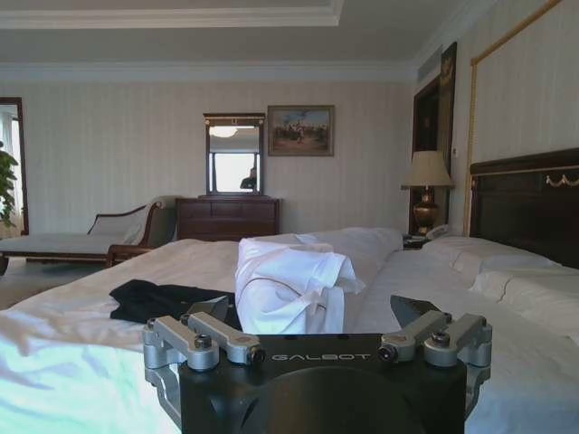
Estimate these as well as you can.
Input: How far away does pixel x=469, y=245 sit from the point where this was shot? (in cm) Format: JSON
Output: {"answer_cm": 205.4}
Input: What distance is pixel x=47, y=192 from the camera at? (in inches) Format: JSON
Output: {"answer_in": 172.4}
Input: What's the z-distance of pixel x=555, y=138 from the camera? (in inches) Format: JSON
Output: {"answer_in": 69.6}
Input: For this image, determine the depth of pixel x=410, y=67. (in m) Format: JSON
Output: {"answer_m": 4.109}
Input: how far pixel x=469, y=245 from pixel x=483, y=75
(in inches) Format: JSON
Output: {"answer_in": 51.2}
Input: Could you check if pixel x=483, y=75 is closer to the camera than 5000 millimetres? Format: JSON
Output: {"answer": true}
